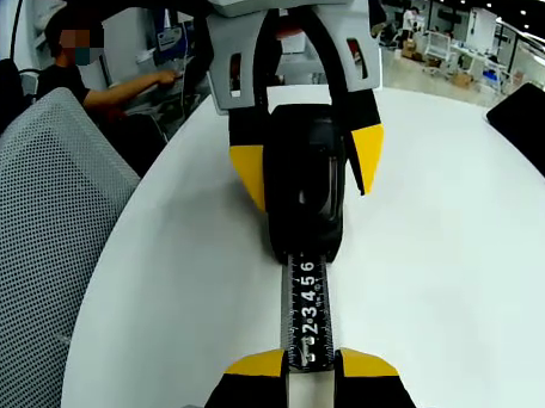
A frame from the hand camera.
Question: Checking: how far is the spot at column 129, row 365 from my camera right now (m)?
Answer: 0.125 m.

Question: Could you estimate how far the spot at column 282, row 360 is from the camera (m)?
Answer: Depth: 0.087 m.

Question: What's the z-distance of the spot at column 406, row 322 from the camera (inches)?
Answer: Roughly 5.0 in.

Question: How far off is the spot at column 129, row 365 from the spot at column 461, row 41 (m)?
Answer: Roughly 5.751 m.

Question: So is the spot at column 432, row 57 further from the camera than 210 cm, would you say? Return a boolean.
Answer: true

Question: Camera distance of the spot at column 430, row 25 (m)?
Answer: 3.362 m or so.

